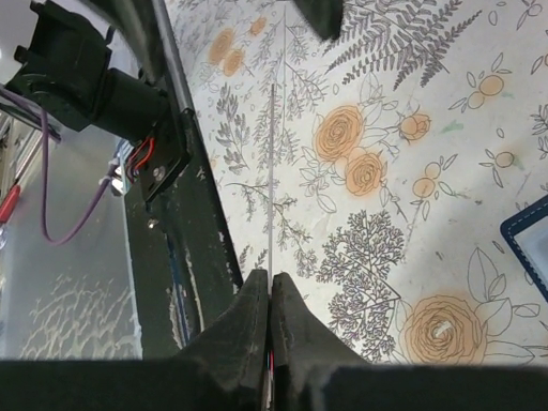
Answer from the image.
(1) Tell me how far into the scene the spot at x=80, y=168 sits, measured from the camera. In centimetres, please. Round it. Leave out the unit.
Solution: 66
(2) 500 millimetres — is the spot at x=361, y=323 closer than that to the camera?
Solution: Yes.
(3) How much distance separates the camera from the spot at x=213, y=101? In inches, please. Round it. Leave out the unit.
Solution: 17
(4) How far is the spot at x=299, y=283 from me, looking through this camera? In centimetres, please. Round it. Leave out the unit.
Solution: 29
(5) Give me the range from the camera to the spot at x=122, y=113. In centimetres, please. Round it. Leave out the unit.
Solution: 46
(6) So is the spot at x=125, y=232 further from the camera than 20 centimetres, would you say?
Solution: Yes.
